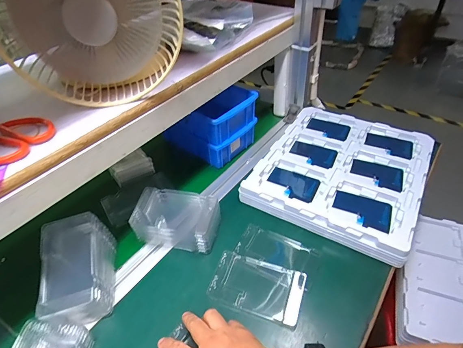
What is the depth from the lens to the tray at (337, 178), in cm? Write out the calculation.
Edges: (241, 181), (409, 252)
True span parallel to the image plane ≈ 34.9 cm
Span in the image = √((409 − 241)² + (252 − 181)²) = 182 px
Focal length ≈ 310 px
Distance from the camera = focal length × true span / span in the image = 310 × 34.9 / 182 = 59.4 cm
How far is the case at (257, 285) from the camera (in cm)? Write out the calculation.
Edges: (215, 273), (301, 302)
True span parallel to the image plane ≈ 13.0 cm
Span in the image = √((301 − 215)² + (302 − 273)²) = 91 px
Distance from the camera = focal length × true span / span in the image = 310 × 13.0 / 91 = 44.3 cm
